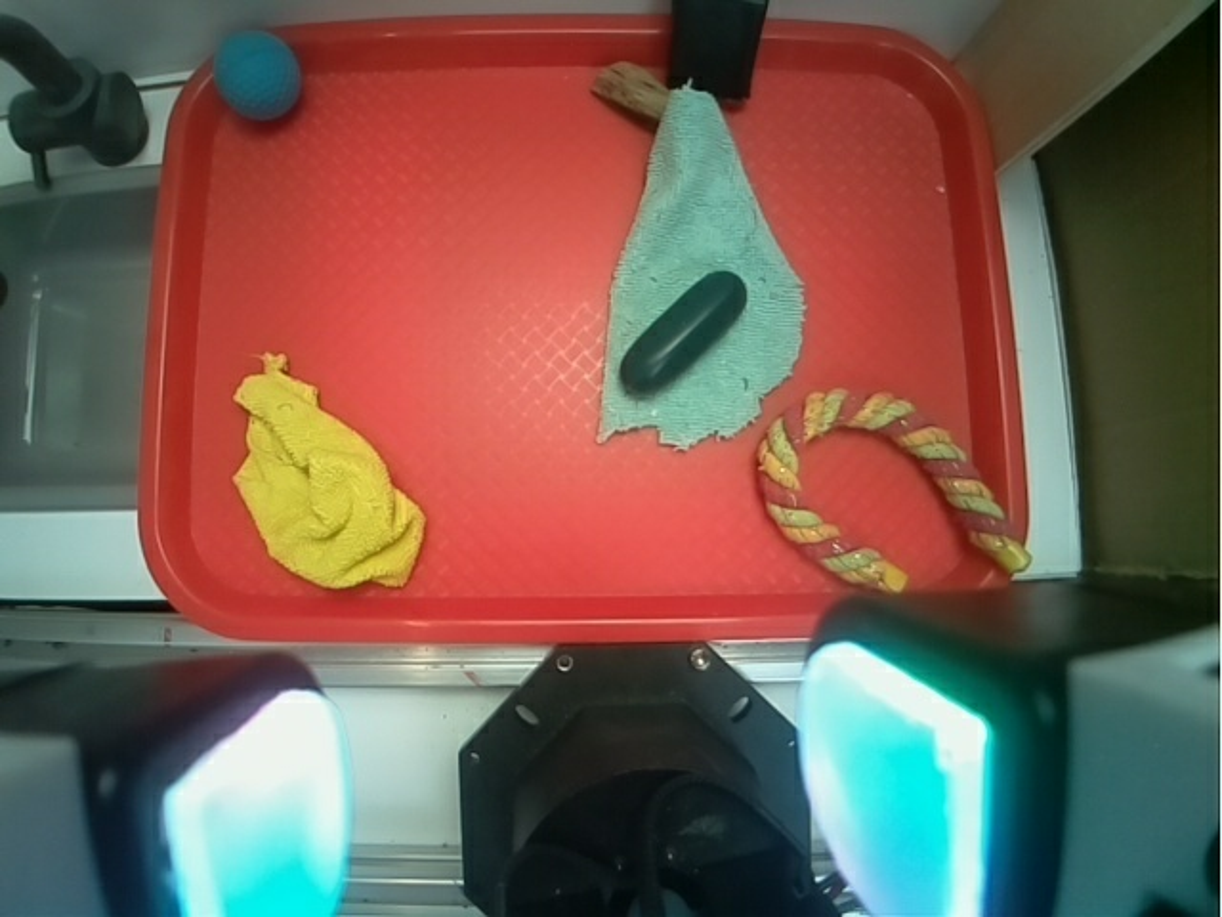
Q1. From the image, estimate how long the yellow cloth at (321, 488) really is.
A1. roughly 4.0 inches

Q2. i need the depth for the red tray at (480, 213)
A2. roughly 11.9 inches

Q3. Please determine how far apart the red tray at (480, 213) and the yellow cloth at (321, 488) are.
A3. roughly 6.0 inches

